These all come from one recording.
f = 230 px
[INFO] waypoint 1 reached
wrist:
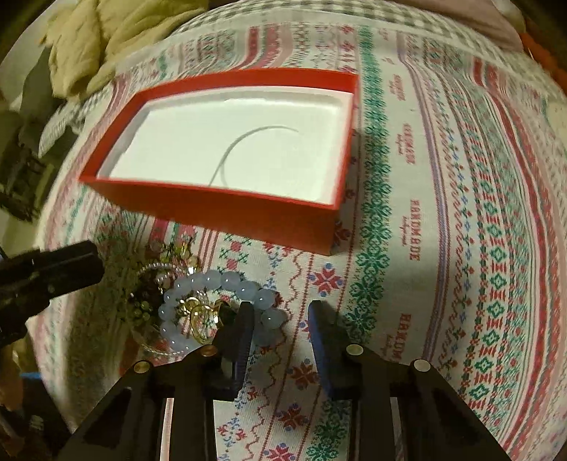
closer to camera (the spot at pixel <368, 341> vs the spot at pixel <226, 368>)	spot at pixel <226, 368>
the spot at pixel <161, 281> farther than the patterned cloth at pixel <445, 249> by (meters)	0.028
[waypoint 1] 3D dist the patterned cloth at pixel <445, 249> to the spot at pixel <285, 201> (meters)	0.102
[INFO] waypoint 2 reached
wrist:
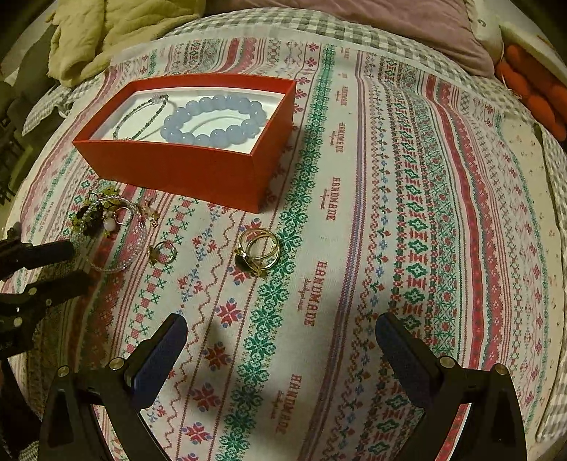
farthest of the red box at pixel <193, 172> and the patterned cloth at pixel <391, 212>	patterned cloth
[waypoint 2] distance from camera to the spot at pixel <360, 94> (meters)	0.217
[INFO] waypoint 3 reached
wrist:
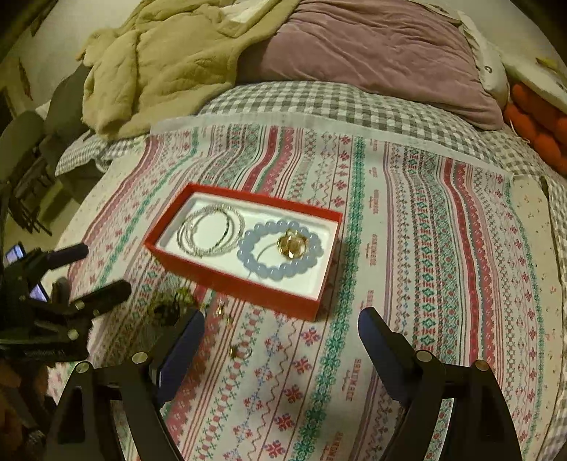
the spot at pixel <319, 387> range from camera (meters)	0.160
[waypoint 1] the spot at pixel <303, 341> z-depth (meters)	0.112
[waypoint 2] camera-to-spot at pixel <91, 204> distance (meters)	0.157
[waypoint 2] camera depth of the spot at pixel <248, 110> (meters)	0.151
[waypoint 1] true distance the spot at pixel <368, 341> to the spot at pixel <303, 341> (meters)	0.036
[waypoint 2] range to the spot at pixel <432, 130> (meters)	0.202
